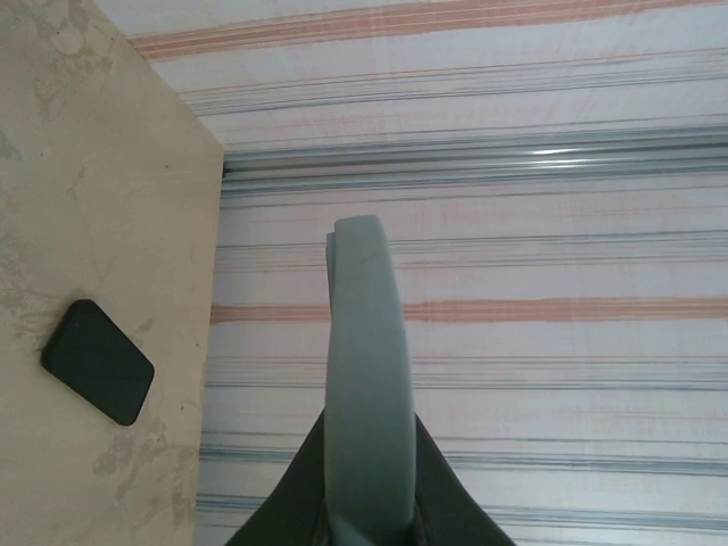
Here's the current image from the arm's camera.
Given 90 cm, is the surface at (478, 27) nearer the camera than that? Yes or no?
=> Yes
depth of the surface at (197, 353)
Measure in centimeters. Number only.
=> 64.6
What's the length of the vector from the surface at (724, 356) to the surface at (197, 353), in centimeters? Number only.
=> 77.6
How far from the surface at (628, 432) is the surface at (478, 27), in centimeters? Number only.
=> 59.2
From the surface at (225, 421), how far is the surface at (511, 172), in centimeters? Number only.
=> 62.7
